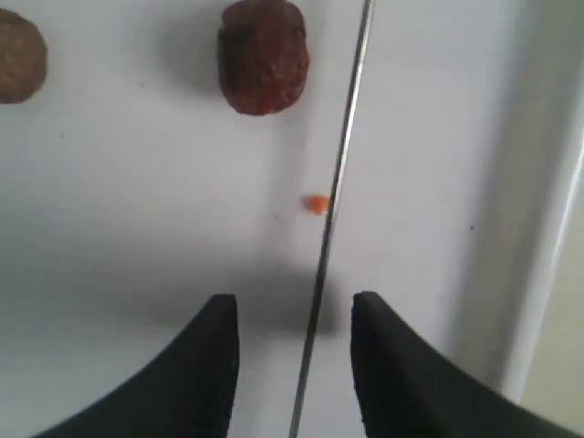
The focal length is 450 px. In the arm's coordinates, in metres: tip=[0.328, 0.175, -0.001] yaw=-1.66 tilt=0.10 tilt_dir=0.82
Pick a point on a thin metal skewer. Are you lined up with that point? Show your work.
Thin metal skewer: at (308, 342)
Spot straight below the gripper: (298, 307)
Error right in the picture ≈ 0.003 m
Error up in the picture ≈ -0.011 m
Picture right, in the arm's axes = (cos(yaw), sin(yaw)) = (cos(-1.66), sin(-1.66)) = (-0.089, -0.996)
Picture up, in the arm's axes = (-sin(yaw), cos(yaw)) = (0.996, -0.089)
Move = error right × picture right + error up × picture up = 0.003 × (-0.089, -0.996) + (-0.011) × (0.996, -0.089) = (-0.011, -0.002) m
New position = tip + move = (0.328, 0.175) + (-0.011, -0.002) = (0.317, 0.173) m
Length of the move = √((-0.011)² + (-0.002)²) = 0.011 m
Lined up (within 0.02 m)? 0.011 < 0.02, so yes
